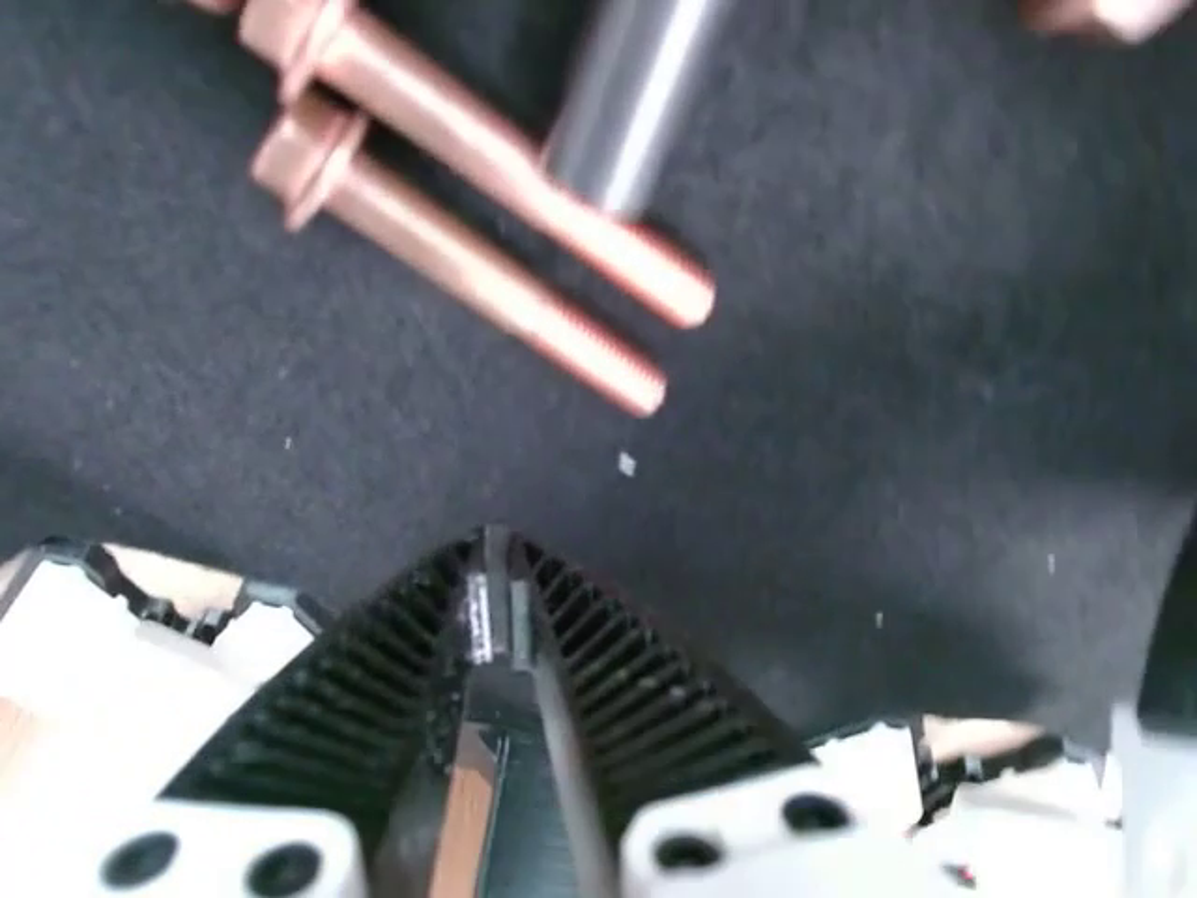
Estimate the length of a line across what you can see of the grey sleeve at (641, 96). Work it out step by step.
Actual size ≈ 1.5 cm
Edge pixels: (576, 70), (682, 113)
Size in the image = √((682 - 576)² + (113 - 70)²) = 114 px
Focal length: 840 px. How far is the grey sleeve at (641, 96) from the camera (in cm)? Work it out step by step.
Distance = focal length × actual size / size in the image = 840 × 1.5 / 114 = 11.1 cm
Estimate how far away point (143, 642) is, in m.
0.22
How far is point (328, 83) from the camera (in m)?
0.12
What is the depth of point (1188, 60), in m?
0.10
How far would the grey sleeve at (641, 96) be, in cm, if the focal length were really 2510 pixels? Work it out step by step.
Distance = focal length × actual size / size in the image = 2510 × 1.5 / 114 = 33.0 cm
